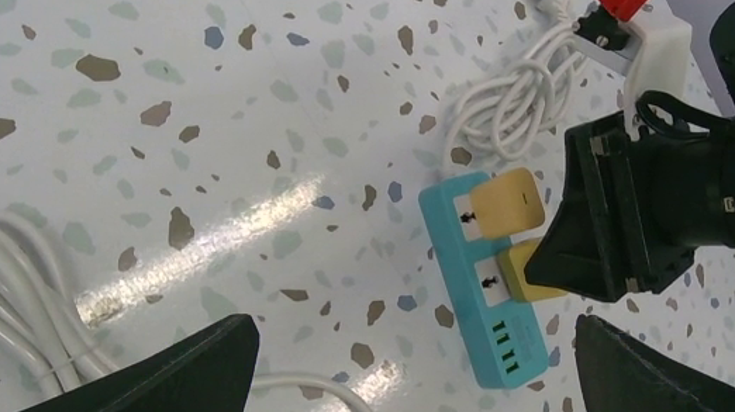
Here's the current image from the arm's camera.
How far must the jaws travel forward to reach the level of the small yellow-tan blocky plug seen at (506, 201)? 18.4 centimetres.
Side of the small yellow-tan blocky plug seen at (506, 201) with respect to the end effector: left or right? Right.
